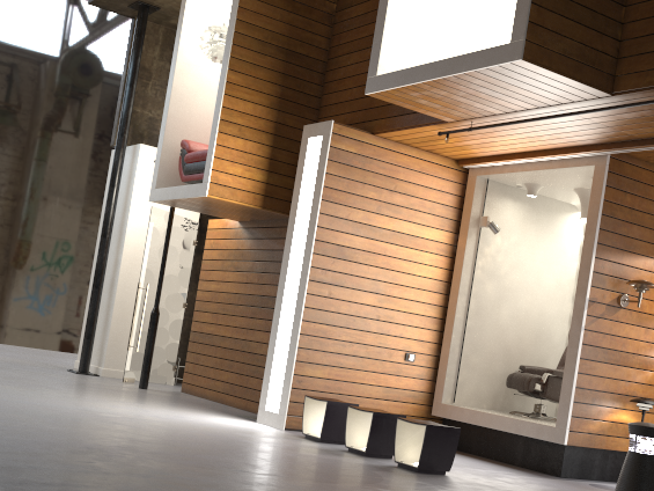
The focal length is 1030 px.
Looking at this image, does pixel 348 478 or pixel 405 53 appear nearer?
pixel 348 478

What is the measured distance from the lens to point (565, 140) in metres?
9.34

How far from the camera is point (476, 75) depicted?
7.80 metres

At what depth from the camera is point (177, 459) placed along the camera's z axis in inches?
261

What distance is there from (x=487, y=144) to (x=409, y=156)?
996 mm

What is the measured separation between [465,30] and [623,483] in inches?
174

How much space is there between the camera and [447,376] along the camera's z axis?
1075cm

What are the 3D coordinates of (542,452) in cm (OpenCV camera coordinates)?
(205, 197, 958)

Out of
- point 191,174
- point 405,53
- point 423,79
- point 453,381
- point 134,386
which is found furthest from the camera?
point 134,386

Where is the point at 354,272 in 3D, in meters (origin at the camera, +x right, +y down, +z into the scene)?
(0.28, 0.28, 10.37)

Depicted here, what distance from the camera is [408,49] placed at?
9.00m

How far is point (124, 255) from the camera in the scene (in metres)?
14.1

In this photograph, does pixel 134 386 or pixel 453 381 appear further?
pixel 134 386

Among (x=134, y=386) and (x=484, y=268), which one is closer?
(x=484, y=268)

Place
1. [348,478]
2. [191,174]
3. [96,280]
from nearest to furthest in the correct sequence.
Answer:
[348,478]
[191,174]
[96,280]

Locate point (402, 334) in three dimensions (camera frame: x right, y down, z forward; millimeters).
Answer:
(788, 927, 10673)

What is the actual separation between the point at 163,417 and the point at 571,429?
3.73 metres

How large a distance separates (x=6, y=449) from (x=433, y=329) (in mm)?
5786

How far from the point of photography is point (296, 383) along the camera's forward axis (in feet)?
32.9

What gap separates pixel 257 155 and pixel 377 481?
500cm

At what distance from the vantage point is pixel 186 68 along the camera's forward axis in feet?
40.4

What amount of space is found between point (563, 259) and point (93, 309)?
636cm

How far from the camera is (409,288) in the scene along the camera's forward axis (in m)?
10.7
